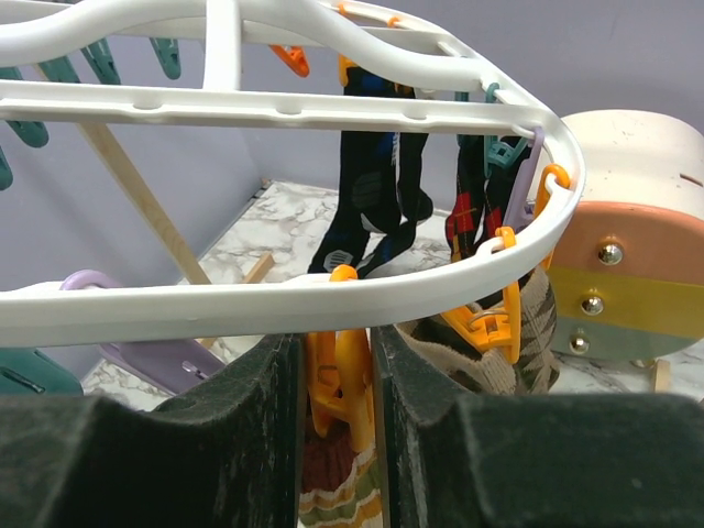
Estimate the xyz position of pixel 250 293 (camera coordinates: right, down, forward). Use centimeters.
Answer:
(-2.6, 0.6, 10.6)

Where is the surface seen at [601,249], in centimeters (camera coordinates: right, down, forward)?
(22.9, -1.7, 39.8)

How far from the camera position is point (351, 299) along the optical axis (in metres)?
0.113

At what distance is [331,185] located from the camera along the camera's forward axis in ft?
2.917

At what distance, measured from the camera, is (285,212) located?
2.837 ft

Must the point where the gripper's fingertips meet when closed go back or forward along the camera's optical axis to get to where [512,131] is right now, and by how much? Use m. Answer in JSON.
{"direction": "forward", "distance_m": 0.067}

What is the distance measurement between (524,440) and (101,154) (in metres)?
0.531

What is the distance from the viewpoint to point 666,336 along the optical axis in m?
0.451

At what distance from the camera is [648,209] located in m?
0.361

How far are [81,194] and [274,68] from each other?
1.193ft

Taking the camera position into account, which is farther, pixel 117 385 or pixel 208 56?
pixel 117 385

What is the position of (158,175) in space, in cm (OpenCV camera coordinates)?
(-35.0, -16.4, 76.4)

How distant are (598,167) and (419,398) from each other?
1.377ft

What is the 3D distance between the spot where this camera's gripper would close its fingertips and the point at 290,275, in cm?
60.5

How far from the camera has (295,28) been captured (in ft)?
0.804

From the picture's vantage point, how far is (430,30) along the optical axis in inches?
12.67

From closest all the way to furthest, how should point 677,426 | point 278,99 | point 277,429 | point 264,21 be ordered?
point 677,426 → point 277,429 → point 278,99 → point 264,21

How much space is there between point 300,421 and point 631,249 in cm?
37.9

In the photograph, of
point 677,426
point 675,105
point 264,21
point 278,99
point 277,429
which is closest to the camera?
point 677,426

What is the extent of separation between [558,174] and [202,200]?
0.798 m

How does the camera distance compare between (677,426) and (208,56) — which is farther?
(208,56)

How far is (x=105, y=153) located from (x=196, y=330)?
0.445 metres

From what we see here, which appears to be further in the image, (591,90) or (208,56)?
(591,90)

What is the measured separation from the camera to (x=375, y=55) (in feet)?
0.882

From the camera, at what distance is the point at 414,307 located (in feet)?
0.403

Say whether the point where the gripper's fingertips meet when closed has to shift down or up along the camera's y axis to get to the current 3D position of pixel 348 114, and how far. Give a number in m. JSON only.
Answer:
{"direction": "up", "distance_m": 0.093}

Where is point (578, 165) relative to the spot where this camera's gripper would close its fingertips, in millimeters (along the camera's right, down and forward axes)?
(99, -62, 30)
